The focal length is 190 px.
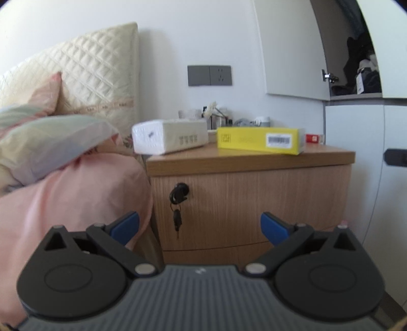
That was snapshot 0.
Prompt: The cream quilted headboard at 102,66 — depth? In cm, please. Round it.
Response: 49 cm

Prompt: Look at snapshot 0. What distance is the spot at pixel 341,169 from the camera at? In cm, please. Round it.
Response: 30 cm

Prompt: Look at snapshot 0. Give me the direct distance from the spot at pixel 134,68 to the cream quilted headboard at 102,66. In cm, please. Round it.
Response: 12 cm

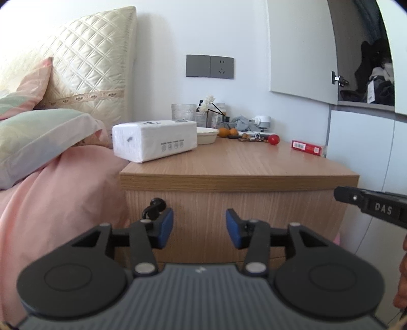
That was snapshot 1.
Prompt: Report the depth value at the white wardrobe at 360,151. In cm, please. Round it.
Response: 51 cm

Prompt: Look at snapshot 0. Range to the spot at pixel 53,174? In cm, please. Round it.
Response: 23 cm

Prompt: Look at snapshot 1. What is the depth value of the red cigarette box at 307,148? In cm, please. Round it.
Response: 40 cm

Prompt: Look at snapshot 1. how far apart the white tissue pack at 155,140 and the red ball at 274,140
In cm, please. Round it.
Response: 32 cm

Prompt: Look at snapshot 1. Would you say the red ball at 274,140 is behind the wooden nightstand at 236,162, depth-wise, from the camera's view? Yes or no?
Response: Yes

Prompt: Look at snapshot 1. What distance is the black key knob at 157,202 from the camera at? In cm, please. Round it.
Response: 24 cm

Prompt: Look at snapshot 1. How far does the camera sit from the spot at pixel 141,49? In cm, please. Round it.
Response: 55 cm

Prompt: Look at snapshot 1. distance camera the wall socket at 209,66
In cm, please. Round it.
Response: 59 cm

